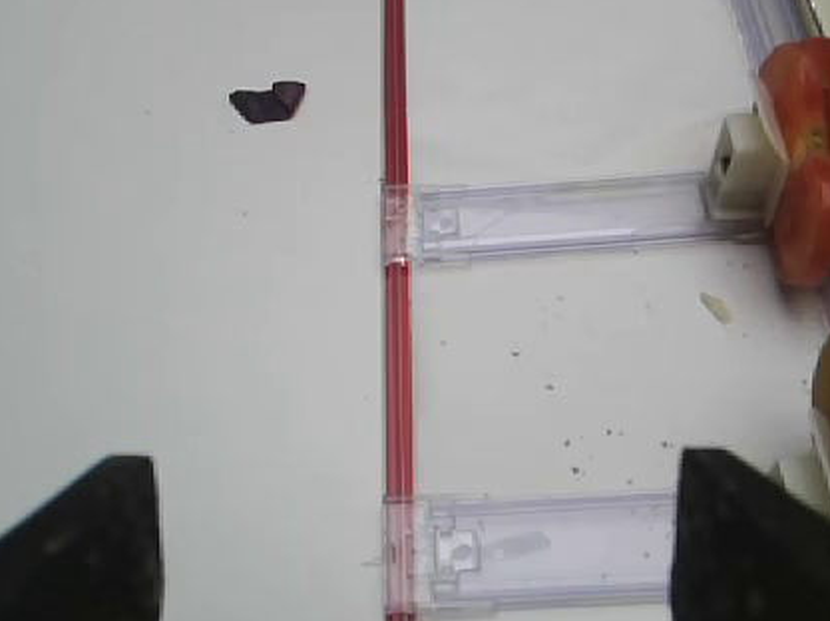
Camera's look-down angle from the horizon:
58 deg
